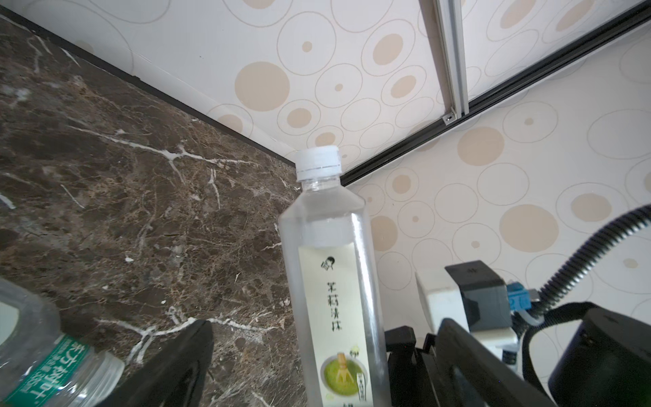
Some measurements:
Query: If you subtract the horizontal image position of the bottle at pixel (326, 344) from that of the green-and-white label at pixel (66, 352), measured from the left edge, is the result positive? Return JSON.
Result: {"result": "no"}
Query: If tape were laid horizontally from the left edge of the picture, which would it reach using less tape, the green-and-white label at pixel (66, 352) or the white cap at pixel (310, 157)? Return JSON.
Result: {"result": "the green-and-white label"}
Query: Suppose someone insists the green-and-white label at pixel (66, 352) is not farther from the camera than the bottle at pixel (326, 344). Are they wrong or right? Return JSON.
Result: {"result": "wrong"}
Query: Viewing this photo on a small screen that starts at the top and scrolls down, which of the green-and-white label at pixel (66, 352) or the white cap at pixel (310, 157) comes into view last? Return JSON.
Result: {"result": "the green-and-white label"}
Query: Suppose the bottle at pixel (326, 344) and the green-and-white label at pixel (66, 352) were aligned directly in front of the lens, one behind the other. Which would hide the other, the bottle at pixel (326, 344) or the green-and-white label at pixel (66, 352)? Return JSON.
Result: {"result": "the bottle"}
